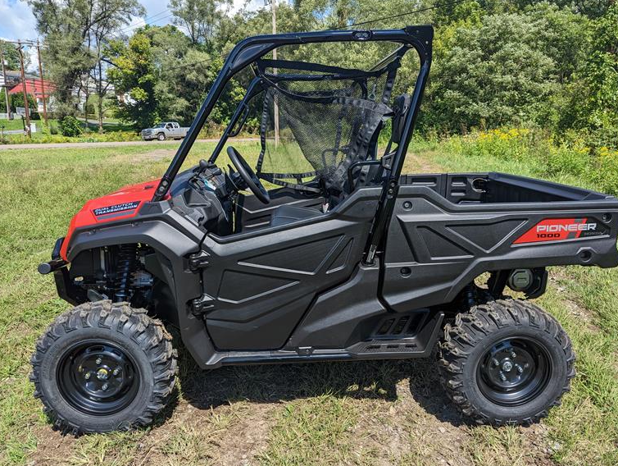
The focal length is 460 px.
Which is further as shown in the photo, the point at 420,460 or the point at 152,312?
the point at 152,312

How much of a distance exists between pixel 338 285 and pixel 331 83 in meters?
1.56

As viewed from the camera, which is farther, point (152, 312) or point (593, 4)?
point (593, 4)

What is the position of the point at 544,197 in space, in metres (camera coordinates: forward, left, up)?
(3.05, -1.57, 0.24)

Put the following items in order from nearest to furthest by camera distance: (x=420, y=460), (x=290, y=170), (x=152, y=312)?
(x=420, y=460)
(x=152, y=312)
(x=290, y=170)

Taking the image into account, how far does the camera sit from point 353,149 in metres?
3.05

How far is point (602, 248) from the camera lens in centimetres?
248

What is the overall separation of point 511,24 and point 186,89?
24.9 m

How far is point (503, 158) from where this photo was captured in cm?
1125

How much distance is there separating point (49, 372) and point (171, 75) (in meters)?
36.7

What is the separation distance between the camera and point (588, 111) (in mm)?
12346

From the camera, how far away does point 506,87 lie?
19708mm

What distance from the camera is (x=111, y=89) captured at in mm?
45293

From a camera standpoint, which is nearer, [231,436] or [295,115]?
[231,436]

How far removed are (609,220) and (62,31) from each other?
4850cm

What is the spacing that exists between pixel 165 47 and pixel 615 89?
34751 millimetres

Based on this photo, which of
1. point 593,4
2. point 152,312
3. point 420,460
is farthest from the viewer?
point 593,4

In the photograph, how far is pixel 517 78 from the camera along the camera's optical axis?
19626mm

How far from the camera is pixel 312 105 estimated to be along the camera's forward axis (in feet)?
10.8

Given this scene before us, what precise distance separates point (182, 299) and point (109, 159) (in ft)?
53.3

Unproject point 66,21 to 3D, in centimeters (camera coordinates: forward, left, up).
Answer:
(4059, 2146, 1871)

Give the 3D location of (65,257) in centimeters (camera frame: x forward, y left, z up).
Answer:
(264, 139, -14)

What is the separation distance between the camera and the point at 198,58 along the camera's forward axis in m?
34.7
